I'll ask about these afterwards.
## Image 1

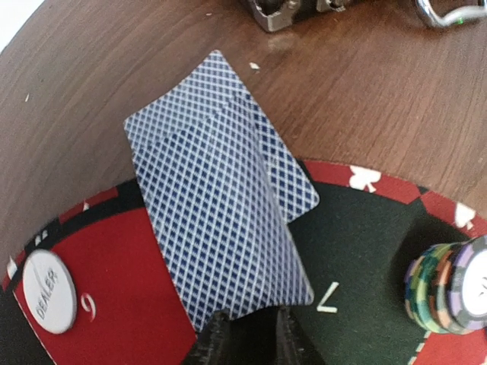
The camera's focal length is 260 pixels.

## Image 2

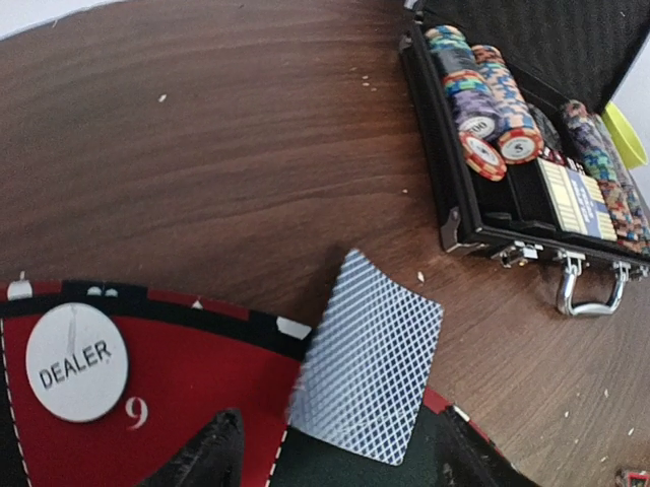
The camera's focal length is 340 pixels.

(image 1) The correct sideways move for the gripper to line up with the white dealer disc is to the left.
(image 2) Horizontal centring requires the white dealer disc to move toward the right.
